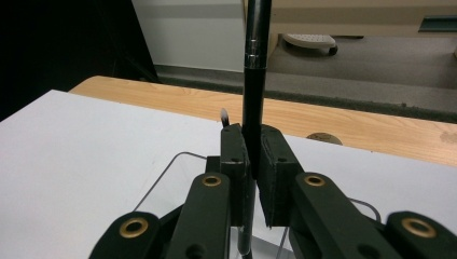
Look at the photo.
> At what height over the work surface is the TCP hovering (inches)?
The fingertips are 5.7 in off the work surface.
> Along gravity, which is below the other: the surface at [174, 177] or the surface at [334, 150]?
The one that's lower is the surface at [334, 150].
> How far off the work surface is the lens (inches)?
The camera is 8.7 in above the work surface.
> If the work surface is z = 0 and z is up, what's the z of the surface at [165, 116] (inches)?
The surface at [165, 116] is 0.6 in above the work surface.
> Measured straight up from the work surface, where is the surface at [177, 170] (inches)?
Measured up from the work surface, the surface at [177, 170] is at 3.9 in.
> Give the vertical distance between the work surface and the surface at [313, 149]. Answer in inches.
The surface at [313, 149] is 0.6 in above the work surface.
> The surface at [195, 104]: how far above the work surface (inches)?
The surface at [195, 104] is 0.0 in above the work surface.
